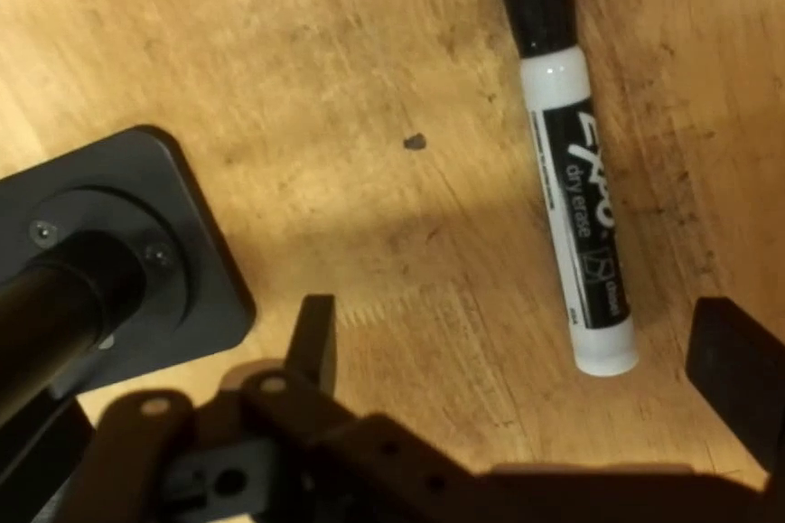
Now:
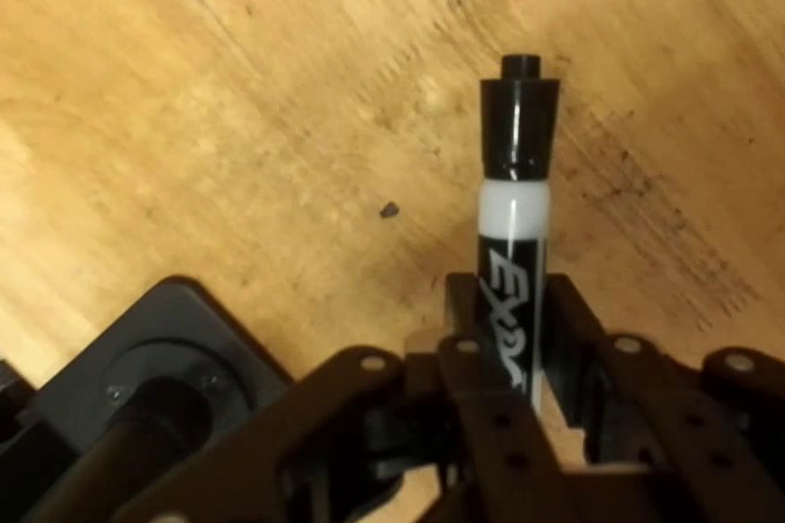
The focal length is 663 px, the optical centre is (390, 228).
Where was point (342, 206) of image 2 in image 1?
[367, 118]
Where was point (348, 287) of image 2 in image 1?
[338, 206]
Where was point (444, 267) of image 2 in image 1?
[448, 223]
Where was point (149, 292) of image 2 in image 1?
[118, 133]
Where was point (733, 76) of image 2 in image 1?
out of view
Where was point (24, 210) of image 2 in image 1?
out of view
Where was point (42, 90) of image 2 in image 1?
out of view
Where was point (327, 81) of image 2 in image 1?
out of view
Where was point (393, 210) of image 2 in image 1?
[419, 143]
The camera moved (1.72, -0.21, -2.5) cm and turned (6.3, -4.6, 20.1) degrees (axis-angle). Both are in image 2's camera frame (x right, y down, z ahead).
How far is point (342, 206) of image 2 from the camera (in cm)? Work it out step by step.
Match in image 1: (367, 118)
Lens distortion: small
Without the rotation = (367, 118) rotated by (-6.3, 4.6, -20.1) degrees = (396, 196)
Disparity in x = 396 - 342 = 54 px
Pixels from centre = 396 - 390 = 6 px
Depth = (focal length · move right - pixels from centre · move ahead) / disparity = (663 · 1.72 - 6 · (-2.5)) / 54 = (1140.36 - (-15)) / 54 = 1155.36 / 54 = 21.4 cm
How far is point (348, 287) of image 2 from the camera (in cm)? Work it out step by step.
Match in image 1: (338, 206)
Lens distortion: small
Without the rotation = (338, 206) rotated by (-6.3, 4.6, -20.1) degrees = (399, 288)
Disparity in x = 399 - 348 = 51 px
Pixels from centre = 399 - 390 = 9 px
Depth = (focal length · move right - pixels from centre · move ahead) / disparity = (663 · 1.72 - 9 · (-2.5)) / 51 = (1140.36 - (-22.5)) / 51 = 1162.86 / 51 = 22.8 cm
